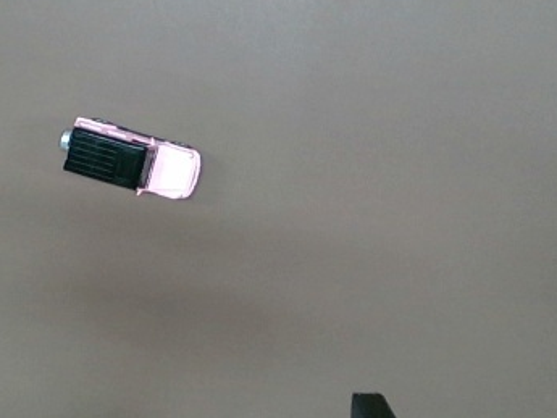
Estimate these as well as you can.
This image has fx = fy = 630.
Operator: distance camera the spot at pixel <37, 102>
In metres, please. A rough figure will do. Number only.
Robot: 0.58
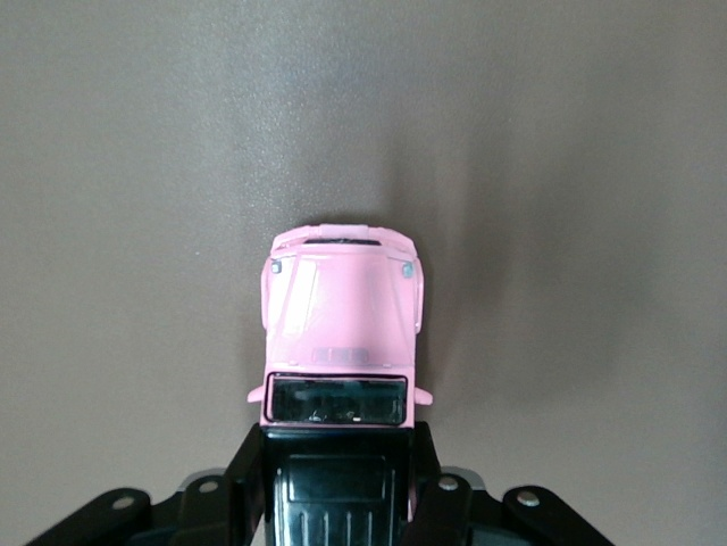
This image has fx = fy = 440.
Operator: distance camera the spot at pixel <379, 132>
In metres, please. A rough figure will do. Number only.
Robot: 0.14
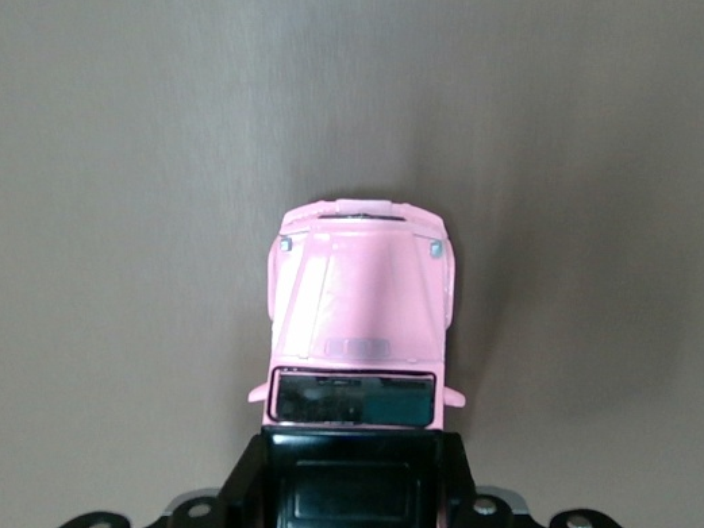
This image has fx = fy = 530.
Operator: distance camera the spot at pixel <376, 62>
In metres, please. A rough figure will do. Number only.
Robot: 0.15
